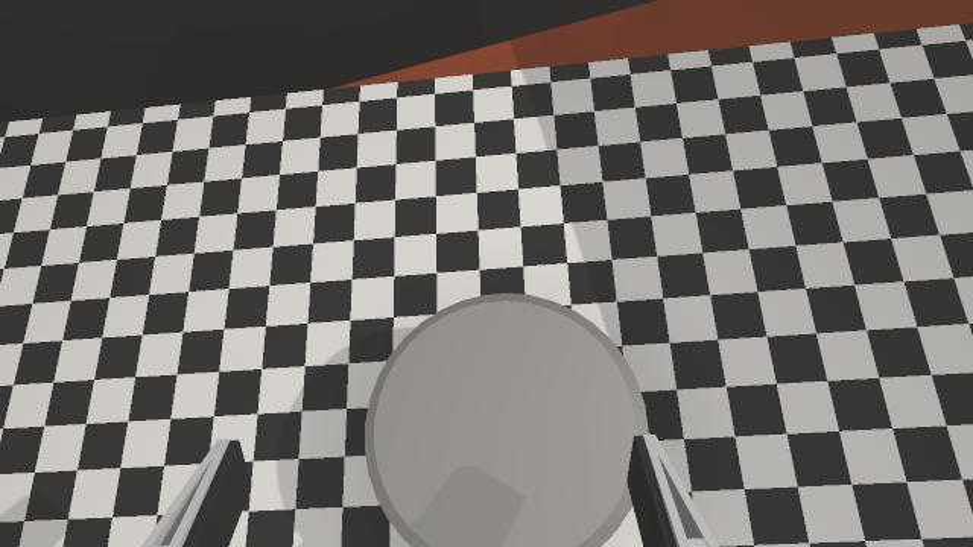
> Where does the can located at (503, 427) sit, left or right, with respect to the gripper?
Right, no doubt.
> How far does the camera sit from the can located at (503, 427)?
Somewhere near 7.4 inches.
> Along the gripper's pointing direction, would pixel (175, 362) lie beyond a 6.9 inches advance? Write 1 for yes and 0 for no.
0
